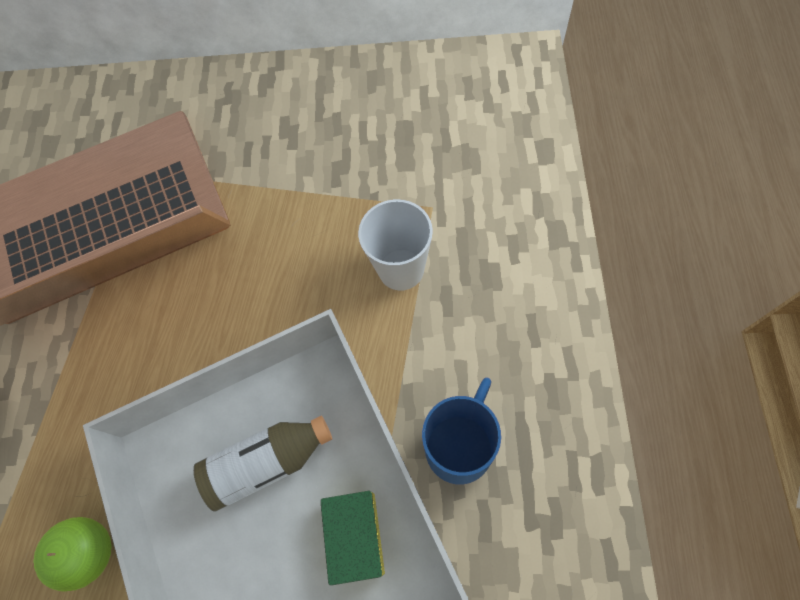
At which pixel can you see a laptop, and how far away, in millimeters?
(103,213), 825 millimeters

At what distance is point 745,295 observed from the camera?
1.607 metres

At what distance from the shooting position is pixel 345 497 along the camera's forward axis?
2.081ft

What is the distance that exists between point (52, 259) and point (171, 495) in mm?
371

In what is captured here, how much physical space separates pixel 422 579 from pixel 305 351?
295 mm

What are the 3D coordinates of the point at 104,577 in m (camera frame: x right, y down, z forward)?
(-0.331, 0.310, 0.659)

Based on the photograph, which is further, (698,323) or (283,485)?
(698,323)

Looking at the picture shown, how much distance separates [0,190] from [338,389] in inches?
23.08

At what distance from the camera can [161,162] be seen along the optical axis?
852 millimetres

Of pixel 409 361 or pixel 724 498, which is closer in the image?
pixel 409 361

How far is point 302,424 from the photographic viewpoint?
665 mm

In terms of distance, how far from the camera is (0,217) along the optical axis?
835mm

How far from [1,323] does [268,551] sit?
1.498ft

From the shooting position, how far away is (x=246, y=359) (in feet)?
2.240

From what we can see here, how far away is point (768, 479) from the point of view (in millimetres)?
1430

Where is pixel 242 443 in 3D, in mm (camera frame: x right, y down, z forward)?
(-174, 159, 652)

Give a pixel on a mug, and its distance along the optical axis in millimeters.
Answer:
[462, 437], 686 millimeters

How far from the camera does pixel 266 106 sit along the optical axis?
2.930 ft

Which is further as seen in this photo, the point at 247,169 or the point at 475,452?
the point at 247,169
